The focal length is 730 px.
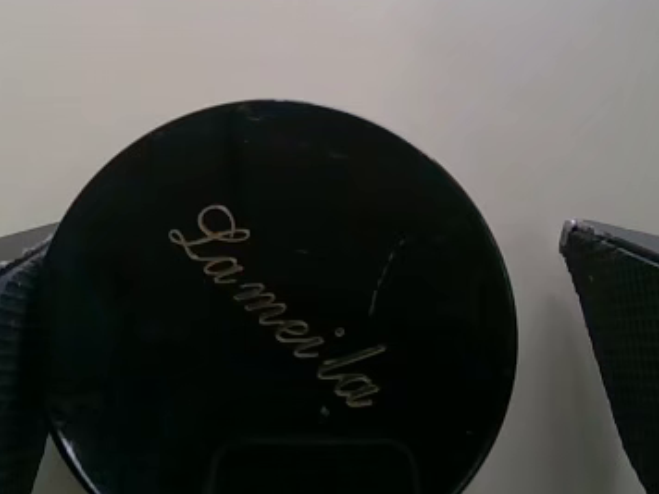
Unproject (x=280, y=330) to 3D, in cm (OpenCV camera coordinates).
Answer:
(-0.5, 0.9, 7.8)

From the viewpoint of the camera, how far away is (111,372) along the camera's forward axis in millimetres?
75

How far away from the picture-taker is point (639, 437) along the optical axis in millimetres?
84

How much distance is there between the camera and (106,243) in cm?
7.7

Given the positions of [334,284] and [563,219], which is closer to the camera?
[334,284]

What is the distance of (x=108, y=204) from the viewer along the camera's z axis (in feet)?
0.253

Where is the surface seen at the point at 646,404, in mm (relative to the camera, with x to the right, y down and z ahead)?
(33, 16, 82)

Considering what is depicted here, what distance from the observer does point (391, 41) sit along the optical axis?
0.423 ft

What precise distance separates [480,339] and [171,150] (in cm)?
3.8

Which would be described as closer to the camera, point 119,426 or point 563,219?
point 119,426

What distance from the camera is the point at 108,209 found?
3.04 inches

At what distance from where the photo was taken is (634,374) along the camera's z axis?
8.5cm

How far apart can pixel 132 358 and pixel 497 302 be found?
0.039m

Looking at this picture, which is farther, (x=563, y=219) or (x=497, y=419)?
(x=563, y=219)

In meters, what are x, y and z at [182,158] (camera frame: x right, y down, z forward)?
(-0.016, -0.010, 0.079)

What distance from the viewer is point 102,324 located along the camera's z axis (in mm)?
76

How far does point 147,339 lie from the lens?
3.00 inches

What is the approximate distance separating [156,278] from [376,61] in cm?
6.7

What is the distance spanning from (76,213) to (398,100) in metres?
0.065

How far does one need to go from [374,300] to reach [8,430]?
0.128 ft
